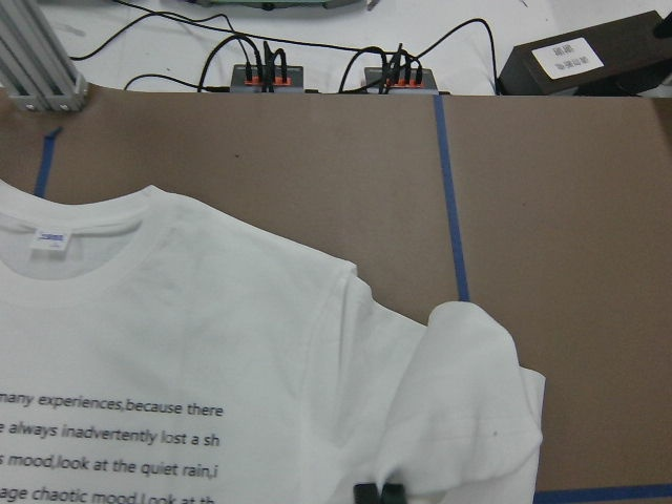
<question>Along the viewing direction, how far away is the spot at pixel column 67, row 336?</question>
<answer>about 0.414 m</answer>
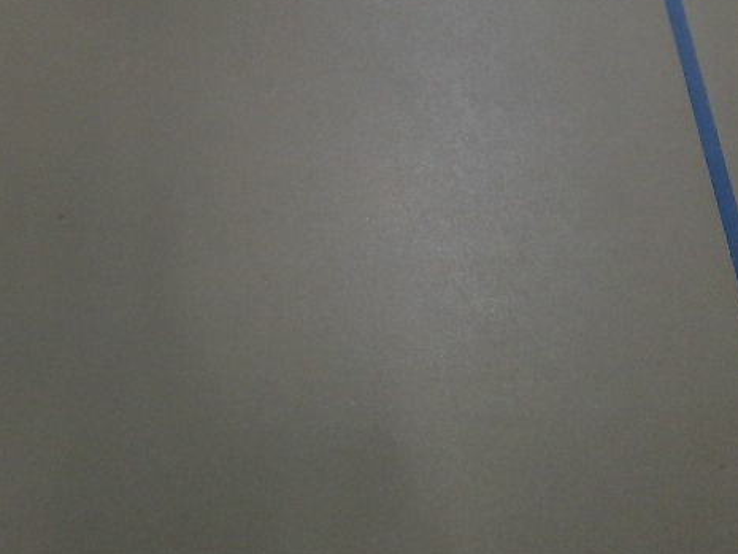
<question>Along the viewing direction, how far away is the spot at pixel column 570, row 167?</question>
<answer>about 0.370 m</answer>
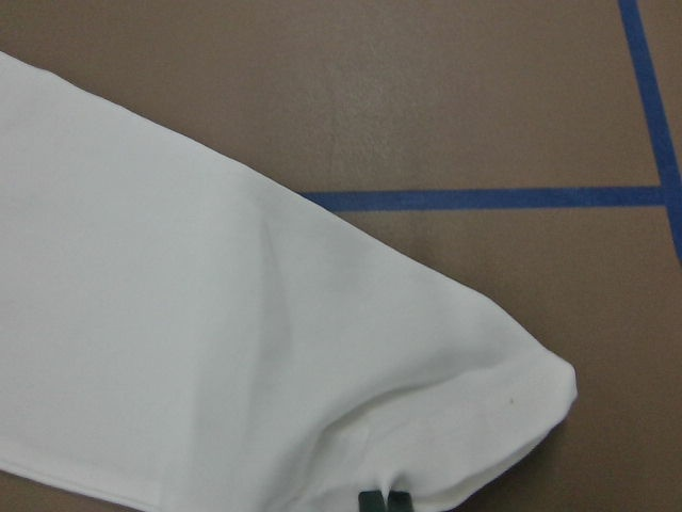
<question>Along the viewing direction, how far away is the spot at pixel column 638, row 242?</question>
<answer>about 0.237 m</answer>
